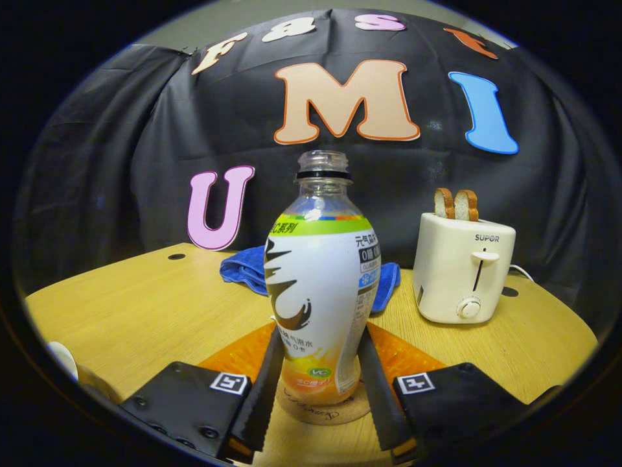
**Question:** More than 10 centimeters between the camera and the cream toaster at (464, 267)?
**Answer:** yep

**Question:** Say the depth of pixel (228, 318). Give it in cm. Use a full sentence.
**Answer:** The depth of pixel (228, 318) is 24 centimeters.

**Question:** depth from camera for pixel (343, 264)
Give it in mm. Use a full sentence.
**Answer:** The estimated depth of pixel (343, 264) from the camera is 80 millimeters.

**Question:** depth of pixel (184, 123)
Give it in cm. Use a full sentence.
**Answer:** From the lens, pixel (184, 123) is about 59 centimeters away.

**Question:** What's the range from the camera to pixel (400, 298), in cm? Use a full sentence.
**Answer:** The z-distance from the camera to pixel (400, 298) is 31 centimeters.

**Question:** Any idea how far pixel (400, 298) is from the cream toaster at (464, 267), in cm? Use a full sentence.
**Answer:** The estimated distance from the cream toaster at (464, 267) to pixel (400, 298) is 15 centimeters.

